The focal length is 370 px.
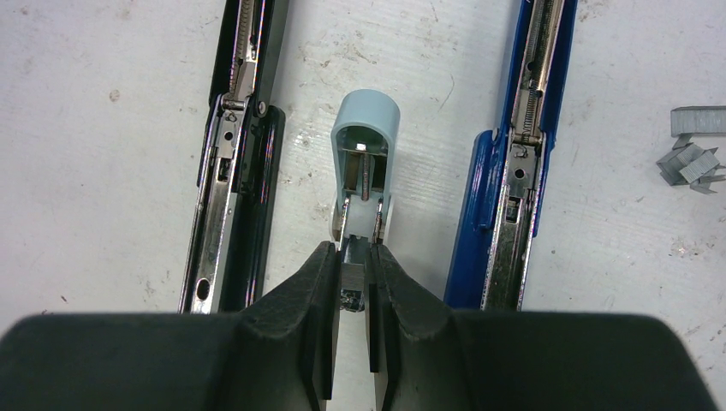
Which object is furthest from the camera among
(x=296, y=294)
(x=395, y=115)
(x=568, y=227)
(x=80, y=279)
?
(x=80, y=279)

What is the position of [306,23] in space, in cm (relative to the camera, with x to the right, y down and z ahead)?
(-2.8, -9.6, 19.6)

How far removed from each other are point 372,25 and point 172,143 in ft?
0.409

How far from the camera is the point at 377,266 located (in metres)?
0.114

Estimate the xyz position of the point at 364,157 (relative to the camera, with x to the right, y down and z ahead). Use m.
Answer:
(0.001, -0.017, 0.135)

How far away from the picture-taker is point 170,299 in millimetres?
199

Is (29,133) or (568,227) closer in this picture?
(568,227)

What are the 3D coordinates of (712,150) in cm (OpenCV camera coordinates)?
(15.9, -2.5, 16.6)

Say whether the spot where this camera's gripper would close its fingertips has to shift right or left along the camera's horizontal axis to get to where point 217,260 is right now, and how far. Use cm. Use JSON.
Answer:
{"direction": "left", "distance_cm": 6.1}

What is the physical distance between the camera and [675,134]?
17.3cm

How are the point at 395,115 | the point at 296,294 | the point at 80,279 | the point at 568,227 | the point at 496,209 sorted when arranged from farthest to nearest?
the point at 80,279 > the point at 568,227 > the point at 496,209 > the point at 395,115 > the point at 296,294

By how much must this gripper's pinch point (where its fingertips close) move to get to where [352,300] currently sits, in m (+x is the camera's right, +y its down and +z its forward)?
(-0.001, 0.026, 0.022)

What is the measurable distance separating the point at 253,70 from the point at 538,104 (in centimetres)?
12.9

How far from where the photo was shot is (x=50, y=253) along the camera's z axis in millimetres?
208

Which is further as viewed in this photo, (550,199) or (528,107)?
(550,199)

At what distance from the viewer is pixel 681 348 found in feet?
0.106

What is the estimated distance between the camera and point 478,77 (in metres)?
0.185

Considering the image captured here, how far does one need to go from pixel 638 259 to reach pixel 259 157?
7.43 inches

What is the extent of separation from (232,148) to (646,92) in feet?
0.650

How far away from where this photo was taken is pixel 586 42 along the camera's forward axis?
180mm

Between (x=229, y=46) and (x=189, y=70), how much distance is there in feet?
0.139

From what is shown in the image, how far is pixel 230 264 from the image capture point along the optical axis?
174 millimetres

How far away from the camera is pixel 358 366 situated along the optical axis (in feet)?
0.613

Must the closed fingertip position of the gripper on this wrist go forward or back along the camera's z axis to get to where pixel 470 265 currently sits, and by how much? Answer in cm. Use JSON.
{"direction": "forward", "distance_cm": 2.2}

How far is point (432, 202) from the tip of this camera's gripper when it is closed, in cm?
5.7

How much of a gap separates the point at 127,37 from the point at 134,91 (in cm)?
3.1
